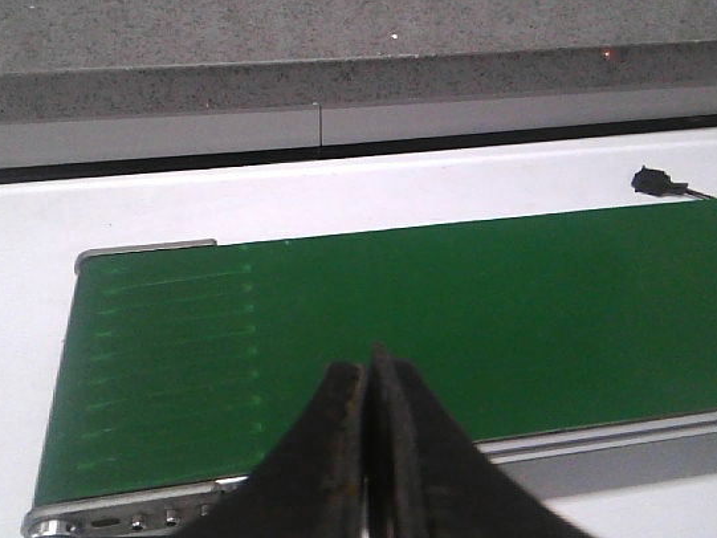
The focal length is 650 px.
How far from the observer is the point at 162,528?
286 millimetres

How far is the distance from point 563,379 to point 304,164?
1.023 ft

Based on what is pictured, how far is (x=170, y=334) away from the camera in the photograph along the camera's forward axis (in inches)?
13.49

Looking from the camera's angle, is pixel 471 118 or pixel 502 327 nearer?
pixel 502 327

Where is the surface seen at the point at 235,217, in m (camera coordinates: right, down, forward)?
(-0.096, -0.040, 0.509)

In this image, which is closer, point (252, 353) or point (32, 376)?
point (252, 353)

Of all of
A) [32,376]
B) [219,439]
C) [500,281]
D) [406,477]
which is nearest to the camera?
[406,477]

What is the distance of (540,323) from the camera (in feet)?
1.15

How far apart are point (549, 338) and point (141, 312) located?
21.8 centimetres

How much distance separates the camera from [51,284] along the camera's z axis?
1.494 feet

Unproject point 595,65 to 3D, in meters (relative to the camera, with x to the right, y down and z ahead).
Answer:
(0.197, -0.169, 0.536)

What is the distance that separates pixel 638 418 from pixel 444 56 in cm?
31.4

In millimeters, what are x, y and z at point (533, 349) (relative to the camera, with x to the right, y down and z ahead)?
(91, 42, 340)

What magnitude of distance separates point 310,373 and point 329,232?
0.19 metres

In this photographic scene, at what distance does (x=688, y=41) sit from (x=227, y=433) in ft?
1.58

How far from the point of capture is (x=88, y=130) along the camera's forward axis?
517mm

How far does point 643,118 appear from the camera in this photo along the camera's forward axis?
601 mm

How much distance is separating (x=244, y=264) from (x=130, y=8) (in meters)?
0.29

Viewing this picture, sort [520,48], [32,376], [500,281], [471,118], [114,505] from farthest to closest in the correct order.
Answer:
[471,118]
[520,48]
[32,376]
[500,281]
[114,505]

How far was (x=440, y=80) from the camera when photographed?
523 millimetres

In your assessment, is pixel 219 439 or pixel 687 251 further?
pixel 687 251

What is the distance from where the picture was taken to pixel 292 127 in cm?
54.7

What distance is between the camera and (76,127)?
1.682 feet
